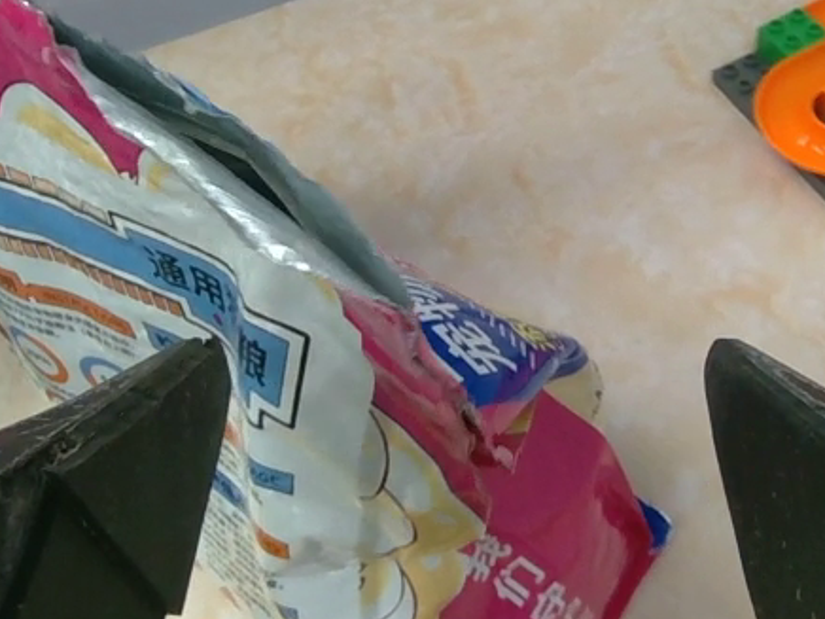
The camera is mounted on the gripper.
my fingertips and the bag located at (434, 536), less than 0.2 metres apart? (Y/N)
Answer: Y
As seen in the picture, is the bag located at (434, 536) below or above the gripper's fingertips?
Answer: below
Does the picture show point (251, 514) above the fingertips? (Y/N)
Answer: N
